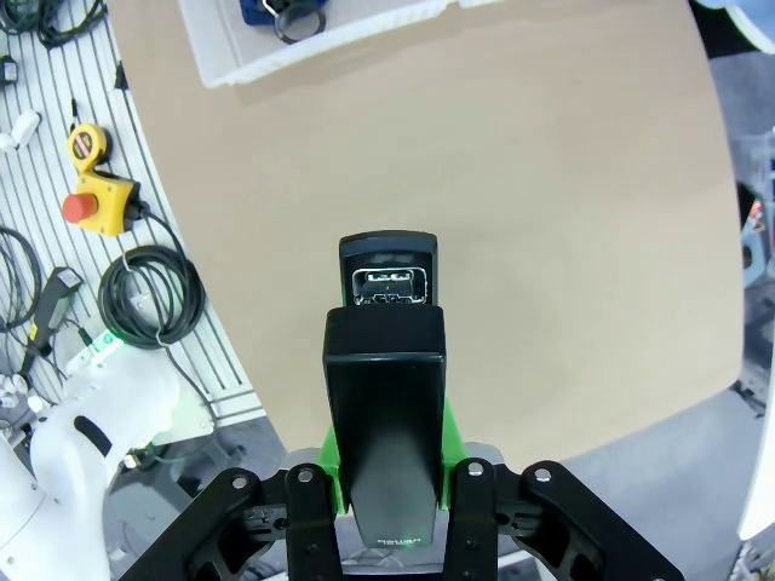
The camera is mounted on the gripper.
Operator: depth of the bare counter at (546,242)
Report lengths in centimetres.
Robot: 40.7
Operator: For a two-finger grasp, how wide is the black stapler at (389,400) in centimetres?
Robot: 2.5
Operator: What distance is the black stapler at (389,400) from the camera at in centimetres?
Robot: 9.6
